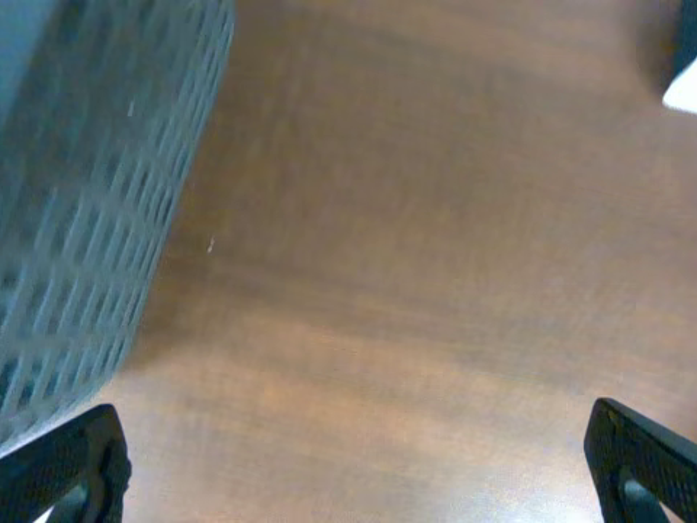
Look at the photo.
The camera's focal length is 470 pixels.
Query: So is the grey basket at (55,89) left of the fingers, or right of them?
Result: Left
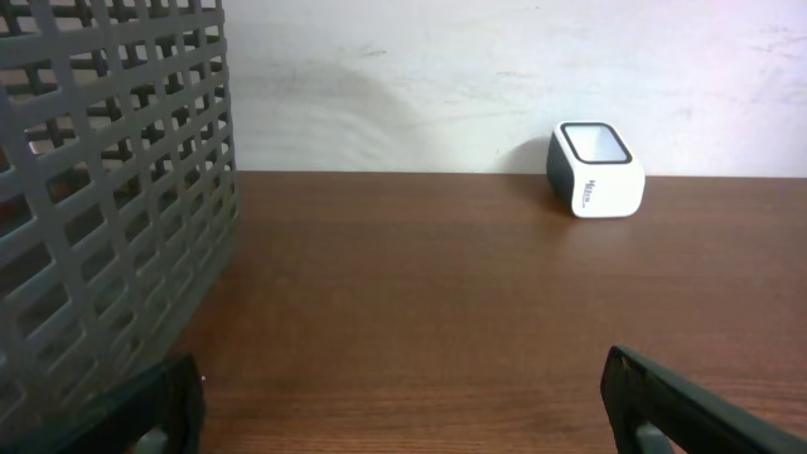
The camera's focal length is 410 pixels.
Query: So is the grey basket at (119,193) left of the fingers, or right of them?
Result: Left
